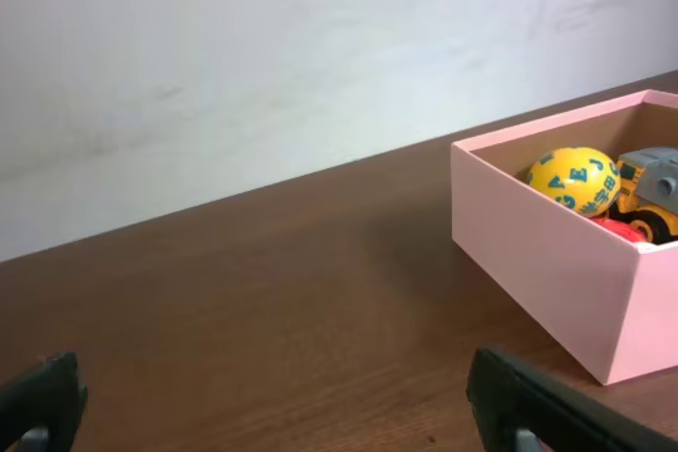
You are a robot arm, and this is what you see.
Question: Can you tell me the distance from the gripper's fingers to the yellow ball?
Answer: 0.346m

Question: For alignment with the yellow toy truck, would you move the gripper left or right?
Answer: right

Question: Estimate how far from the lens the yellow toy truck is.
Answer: 0.325m

